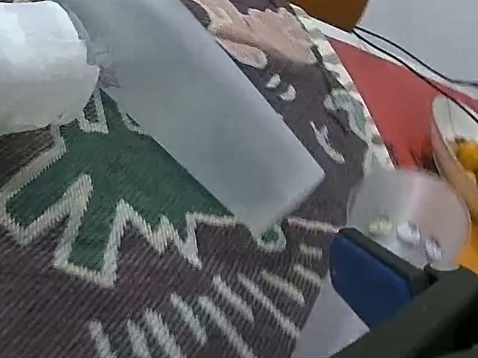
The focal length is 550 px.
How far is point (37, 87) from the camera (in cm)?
25.7
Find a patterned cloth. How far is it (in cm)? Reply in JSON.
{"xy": [121, 270], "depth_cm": 25.9}
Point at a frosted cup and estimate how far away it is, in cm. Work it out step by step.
Location: (157, 58)
Endpoints: (142, 127), (227, 56)
Apparent span = √((227 - 142)² + (127 - 56)²) = 111 px
True span ≈ 6.6 cm
Depth = focal length × true span / apparent span = 550 × 6.6 / 111 = 32.7 cm
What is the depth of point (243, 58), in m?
0.451
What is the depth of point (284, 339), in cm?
27.2
